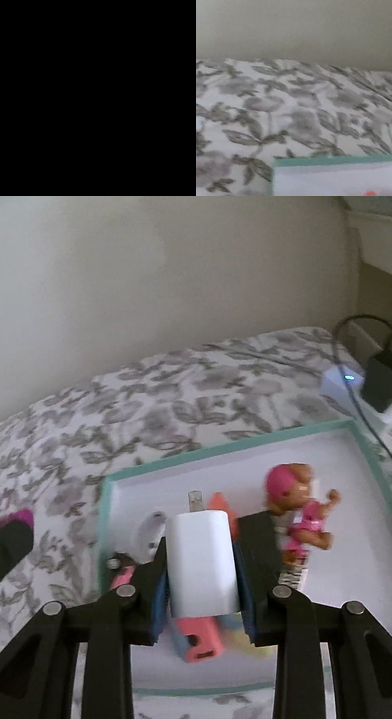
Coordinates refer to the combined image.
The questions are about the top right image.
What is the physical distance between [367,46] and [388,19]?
3.62 inches

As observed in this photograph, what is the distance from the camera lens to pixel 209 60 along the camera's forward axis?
0.490 metres

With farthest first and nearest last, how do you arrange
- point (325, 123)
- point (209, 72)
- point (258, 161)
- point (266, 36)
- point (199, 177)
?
point (266, 36) → point (209, 72) → point (325, 123) → point (258, 161) → point (199, 177)

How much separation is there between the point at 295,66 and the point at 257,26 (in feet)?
0.435

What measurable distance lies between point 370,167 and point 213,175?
22.5cm

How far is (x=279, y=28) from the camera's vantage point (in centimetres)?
50.6

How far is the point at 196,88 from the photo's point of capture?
1.332 ft

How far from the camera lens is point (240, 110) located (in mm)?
360

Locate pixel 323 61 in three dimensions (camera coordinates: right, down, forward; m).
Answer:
(0.074, -0.094, 0.560)

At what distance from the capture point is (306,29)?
51.3 centimetres

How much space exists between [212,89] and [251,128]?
13.1 cm

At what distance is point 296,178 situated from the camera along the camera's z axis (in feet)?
0.909

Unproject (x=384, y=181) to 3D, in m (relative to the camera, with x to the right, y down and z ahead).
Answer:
(0.134, 0.118, 0.287)

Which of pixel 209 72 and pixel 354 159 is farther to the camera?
pixel 209 72

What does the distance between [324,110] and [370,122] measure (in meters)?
0.087

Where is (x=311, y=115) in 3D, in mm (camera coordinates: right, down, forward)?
(29, 30, 369)

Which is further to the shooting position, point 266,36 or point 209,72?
point 266,36

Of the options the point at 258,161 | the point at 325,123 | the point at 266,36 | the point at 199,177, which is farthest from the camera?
the point at 266,36

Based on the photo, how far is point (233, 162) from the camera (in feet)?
0.947

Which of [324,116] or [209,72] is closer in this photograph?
[324,116]

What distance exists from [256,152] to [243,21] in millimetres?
324

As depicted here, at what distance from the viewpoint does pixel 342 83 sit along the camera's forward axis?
472 millimetres

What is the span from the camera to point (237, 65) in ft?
1.568
